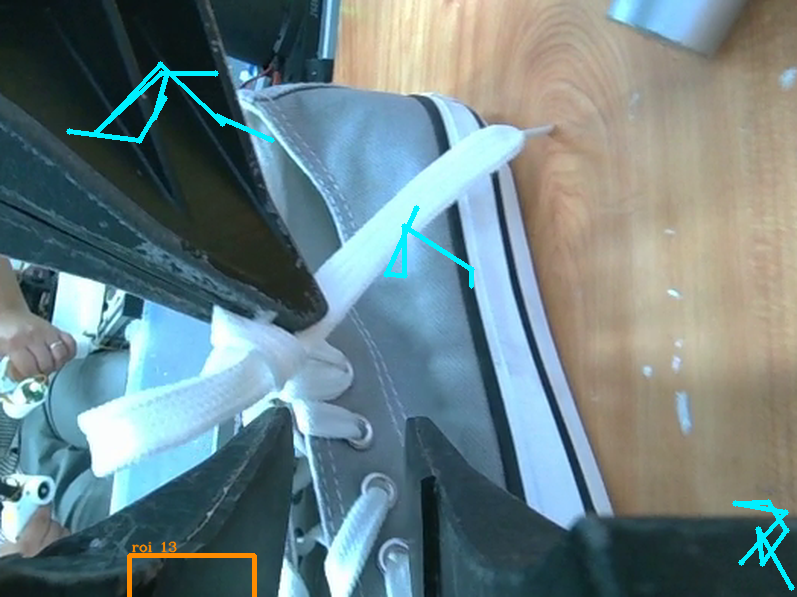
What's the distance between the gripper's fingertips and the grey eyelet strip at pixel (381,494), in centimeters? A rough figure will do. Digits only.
2
